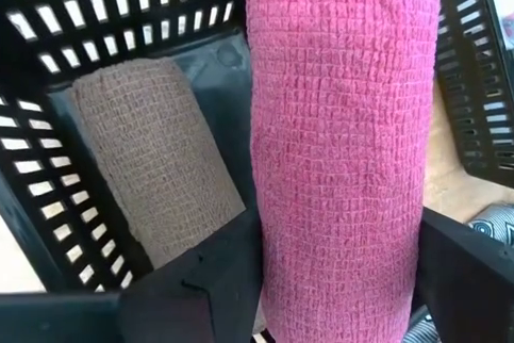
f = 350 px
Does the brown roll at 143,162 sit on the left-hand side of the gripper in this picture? yes
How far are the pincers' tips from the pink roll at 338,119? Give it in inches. 1.8 in
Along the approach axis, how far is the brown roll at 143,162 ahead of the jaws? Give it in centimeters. 1.1 cm
